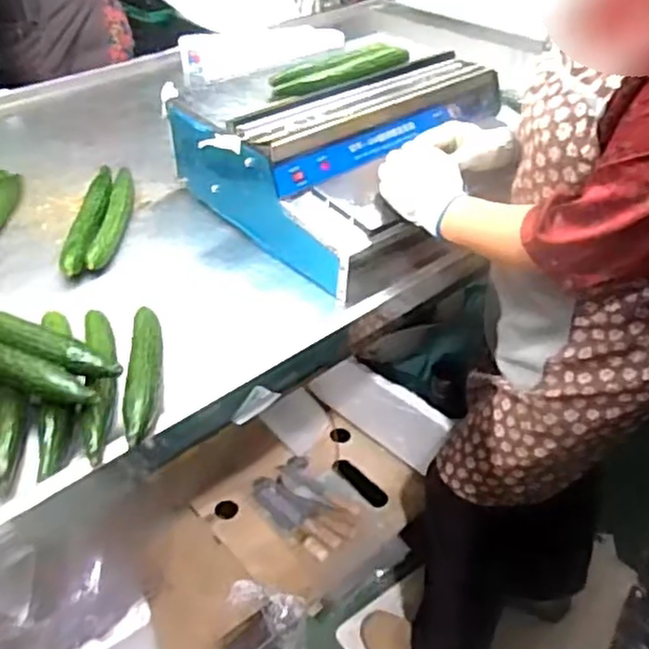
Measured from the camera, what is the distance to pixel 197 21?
201.8 centimetres

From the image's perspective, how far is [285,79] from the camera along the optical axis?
1079 mm

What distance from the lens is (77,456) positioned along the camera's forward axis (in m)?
0.74

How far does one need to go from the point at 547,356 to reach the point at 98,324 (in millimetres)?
591

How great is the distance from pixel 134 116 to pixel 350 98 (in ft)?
2.02

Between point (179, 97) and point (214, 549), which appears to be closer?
point (179, 97)

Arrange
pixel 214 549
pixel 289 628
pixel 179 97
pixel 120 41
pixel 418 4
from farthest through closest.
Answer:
1. pixel 418 4
2. pixel 120 41
3. pixel 214 549
4. pixel 289 628
5. pixel 179 97

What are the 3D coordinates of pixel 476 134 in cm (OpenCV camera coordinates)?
(21.7, -27.2, 100.8)

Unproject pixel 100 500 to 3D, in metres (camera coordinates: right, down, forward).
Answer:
(-0.384, 0.301, 1.204)

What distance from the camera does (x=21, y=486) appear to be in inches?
28.75

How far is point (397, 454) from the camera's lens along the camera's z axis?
1.49 metres

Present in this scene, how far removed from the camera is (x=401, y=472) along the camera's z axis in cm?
146.4

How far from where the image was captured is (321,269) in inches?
38.23

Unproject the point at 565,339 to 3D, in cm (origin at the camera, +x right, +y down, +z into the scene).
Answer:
(31.8, 2.0, 94.0)

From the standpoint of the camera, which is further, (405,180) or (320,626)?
(320,626)

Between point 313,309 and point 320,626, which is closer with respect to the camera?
point 313,309

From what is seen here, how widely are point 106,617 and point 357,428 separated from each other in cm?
66.2

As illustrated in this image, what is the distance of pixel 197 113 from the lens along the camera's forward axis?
1.03 metres

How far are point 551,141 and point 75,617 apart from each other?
3.148ft

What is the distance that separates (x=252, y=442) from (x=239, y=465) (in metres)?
0.06

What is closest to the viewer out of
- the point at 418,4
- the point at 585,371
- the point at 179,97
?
the point at 585,371

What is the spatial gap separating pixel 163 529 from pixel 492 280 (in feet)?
2.46

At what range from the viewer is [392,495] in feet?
4.70
